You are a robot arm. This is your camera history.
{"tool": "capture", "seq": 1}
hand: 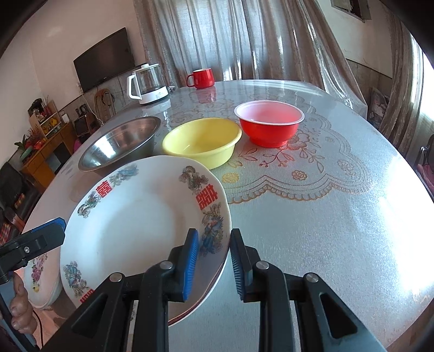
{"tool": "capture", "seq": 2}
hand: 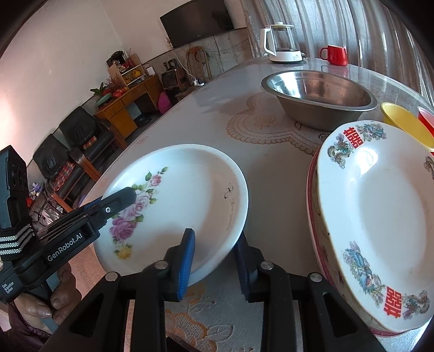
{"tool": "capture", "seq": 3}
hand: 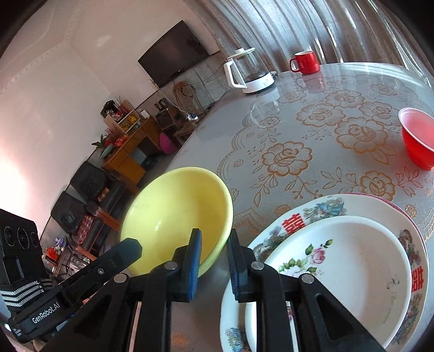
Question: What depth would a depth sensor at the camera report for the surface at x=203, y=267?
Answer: 4.0 inches

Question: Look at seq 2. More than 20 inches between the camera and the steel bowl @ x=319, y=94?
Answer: nope

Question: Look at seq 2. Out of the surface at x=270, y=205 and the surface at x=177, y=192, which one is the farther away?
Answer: the surface at x=177, y=192

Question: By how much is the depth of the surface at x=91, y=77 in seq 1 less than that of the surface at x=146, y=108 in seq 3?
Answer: 44.6 inches

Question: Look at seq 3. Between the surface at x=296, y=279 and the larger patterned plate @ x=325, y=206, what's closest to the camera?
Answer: the surface at x=296, y=279

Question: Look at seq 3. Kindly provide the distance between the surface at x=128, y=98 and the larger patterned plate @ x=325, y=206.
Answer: 131.4 inches

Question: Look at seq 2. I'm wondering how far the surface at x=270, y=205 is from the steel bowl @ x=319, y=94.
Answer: 8.6 inches

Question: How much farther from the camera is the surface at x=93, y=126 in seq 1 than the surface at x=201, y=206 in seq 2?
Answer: 68.7 inches

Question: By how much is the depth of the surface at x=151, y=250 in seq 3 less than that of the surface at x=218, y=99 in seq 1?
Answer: 12.5 inches

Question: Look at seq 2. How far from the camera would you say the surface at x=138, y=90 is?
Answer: 84.7 inches

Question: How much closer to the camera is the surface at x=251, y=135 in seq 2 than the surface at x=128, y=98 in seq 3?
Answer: 88.5 inches

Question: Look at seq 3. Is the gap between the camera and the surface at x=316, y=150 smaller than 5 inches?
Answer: nope

